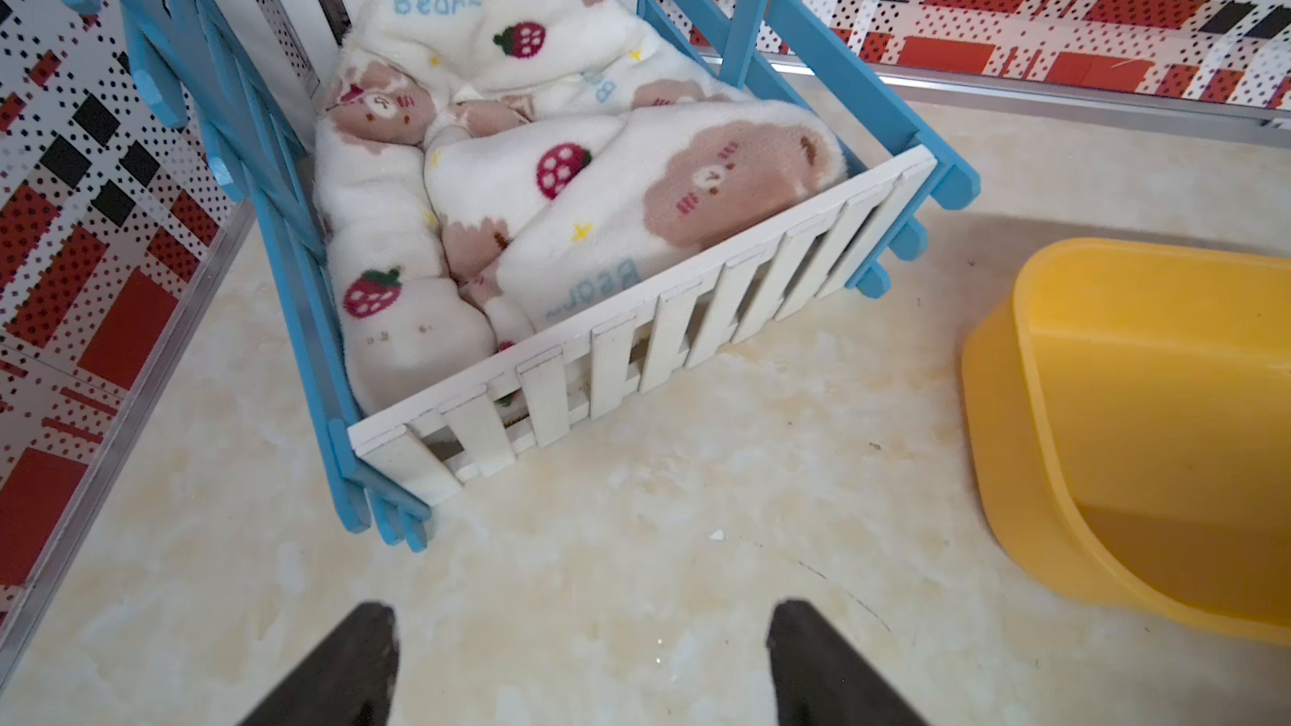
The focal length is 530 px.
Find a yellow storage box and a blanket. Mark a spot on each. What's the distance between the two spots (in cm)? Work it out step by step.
Yellow storage box: pixel (1142, 358), depth ≈ 29.8 cm
Blanket: pixel (539, 157), depth ≈ 27.9 cm
Difference across the image ≈ 35.5 cm
Depth difference = 29.8 − 27.9 = 1.9 cm
Straight-line distance = √(difference across the image² + depth difference²) = √(35.5² + 1.9²) = 35.6 cm
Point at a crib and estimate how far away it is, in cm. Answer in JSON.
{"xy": [404, 456], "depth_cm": 20.6}
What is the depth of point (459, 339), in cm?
26.8
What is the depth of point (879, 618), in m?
0.252
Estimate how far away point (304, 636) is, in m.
0.253
